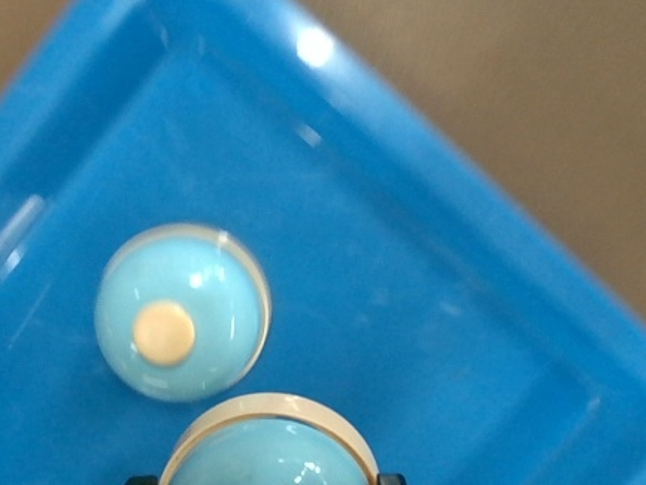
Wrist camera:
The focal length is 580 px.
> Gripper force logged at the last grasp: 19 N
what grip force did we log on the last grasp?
19 N
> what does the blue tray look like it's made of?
Plastic, by the look of it
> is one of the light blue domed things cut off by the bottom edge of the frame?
Yes
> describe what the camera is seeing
Two shiny light blue domed objects with pale gold trim are in a blue tray on a brown surface, one of them only partly in frame at the bottom.
> Give me the range from the camera to the light blue bell at x=270, y=475. (in metres) Round it.
0.13
> How far is the light blue bell at x=270, y=475 located from pixel x=240, y=403 in metres? Round it.
0.03
> Which is farther out, pixel x=484, y=336 or pixel x=240, y=403?
pixel x=484, y=336
> What's the depth to pixel x=567, y=412 in metres? Round it.
0.23
